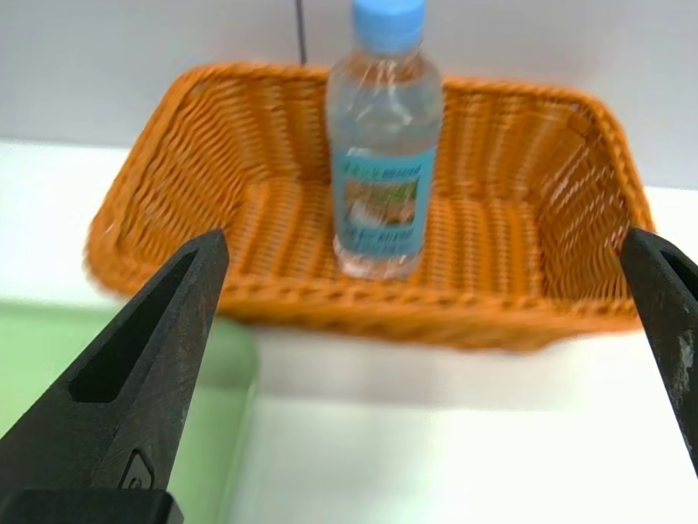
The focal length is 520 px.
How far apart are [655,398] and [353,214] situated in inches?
8.42

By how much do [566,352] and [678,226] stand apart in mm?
165

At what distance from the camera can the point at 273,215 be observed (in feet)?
1.286

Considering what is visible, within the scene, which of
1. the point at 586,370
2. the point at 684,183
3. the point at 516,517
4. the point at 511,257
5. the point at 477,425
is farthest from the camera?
the point at 684,183

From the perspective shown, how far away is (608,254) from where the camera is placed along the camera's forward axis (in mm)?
287

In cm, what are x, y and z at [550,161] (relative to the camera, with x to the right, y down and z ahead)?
(14.8, -7.4, 37.2)

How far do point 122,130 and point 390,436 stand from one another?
1.073 feet

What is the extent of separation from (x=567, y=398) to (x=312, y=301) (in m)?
0.172

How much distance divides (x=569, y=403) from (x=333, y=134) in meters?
0.208

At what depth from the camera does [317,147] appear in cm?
39.2

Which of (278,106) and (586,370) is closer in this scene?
(586,370)

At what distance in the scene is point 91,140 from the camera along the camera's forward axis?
0.447 m

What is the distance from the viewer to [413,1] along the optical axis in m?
0.234

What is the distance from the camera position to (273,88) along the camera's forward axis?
36.7 centimetres

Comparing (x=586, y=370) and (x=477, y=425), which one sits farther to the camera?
(x=586, y=370)

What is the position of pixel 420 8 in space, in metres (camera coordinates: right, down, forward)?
(0.033, -0.116, 0.235)

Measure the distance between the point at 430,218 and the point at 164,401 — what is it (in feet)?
1.062

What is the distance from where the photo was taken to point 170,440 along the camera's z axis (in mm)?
88

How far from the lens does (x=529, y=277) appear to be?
351 millimetres

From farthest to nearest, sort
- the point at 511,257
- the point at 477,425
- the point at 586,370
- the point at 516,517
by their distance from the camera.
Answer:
the point at 511,257, the point at 586,370, the point at 477,425, the point at 516,517

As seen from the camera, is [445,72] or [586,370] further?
[445,72]

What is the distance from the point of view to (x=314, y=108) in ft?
1.228

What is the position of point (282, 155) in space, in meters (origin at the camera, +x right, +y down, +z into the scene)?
(-0.051, -0.082, 0.403)
